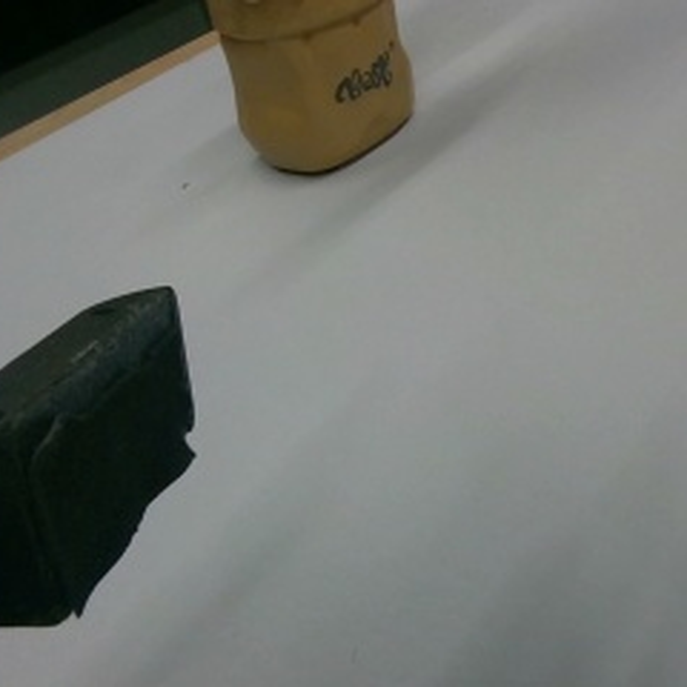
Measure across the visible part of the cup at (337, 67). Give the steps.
True size ≈ 7.7 cm
Opposite edges: (237, 94), (405, 50)
Apparent size = √((405 - 237)² + (94 - 50)²) = 174 px
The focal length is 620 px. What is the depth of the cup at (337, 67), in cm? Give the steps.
Depth = focal length × true size / apparent size = 620 × 7.7 / 174 = 27.4 cm
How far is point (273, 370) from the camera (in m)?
0.198
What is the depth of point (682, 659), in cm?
12.0
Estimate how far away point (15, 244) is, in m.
0.288
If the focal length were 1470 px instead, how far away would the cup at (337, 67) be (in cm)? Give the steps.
Depth = focal length × true size / apparent size = 1470 × 7.7 / 174 = 65.1 cm
